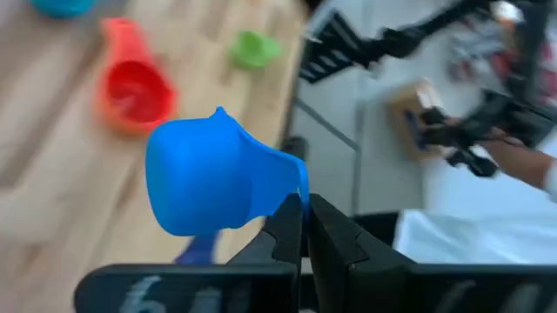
Scanning upward from the bottom edge of the image, which of the red measuring cup or the handle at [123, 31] do you hit last? the handle
Panning which way, right or left, would bring the handle through the centre of the view before it exits? left
Plotting raw top-origin pixel (x, y) centers on a standard y-up chart, which point sits nearer the chart's top, the red measuring cup or the handle? the red measuring cup
If you push the handle toward the centre of the photo, on which side of it are you, right or left? left
